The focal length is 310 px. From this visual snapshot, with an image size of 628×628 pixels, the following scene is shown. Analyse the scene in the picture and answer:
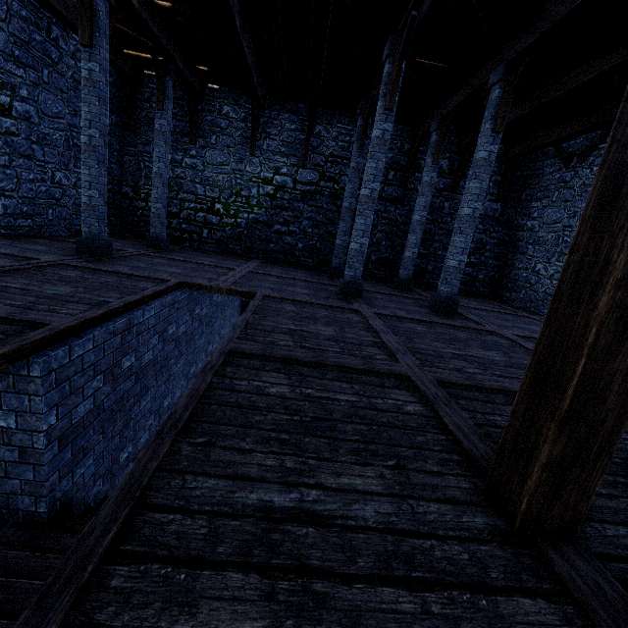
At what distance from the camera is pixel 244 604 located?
3.72ft

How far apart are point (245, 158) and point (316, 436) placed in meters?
12.5

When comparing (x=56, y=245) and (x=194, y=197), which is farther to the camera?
(x=194, y=197)

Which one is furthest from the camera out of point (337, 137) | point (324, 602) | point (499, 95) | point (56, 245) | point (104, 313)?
point (337, 137)

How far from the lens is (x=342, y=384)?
9.88ft

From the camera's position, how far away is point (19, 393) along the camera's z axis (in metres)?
2.84

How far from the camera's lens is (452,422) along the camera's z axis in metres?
2.59

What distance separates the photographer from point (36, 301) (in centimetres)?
378

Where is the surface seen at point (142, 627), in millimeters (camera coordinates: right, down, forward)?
(-562, 1030, 1031)

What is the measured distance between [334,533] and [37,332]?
3144 millimetres

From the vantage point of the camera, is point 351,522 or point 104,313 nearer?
point 351,522

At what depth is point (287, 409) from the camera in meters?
2.42

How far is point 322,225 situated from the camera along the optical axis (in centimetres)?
1262

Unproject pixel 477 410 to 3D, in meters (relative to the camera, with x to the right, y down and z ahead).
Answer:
(1.54, 0.91, 2.96)

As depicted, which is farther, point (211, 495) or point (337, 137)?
point (337, 137)

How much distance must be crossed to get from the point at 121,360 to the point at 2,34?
344 inches

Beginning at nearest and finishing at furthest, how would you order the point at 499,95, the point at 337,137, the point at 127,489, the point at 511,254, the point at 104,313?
the point at 127,489
the point at 104,313
the point at 499,95
the point at 337,137
the point at 511,254

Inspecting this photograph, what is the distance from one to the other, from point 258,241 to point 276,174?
8.92ft

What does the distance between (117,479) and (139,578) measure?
4329 millimetres

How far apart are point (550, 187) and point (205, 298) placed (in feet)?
41.4

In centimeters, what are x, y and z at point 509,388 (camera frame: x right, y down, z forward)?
(222, 84, 356)

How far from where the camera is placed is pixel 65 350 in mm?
3072

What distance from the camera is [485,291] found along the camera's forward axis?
1321 centimetres
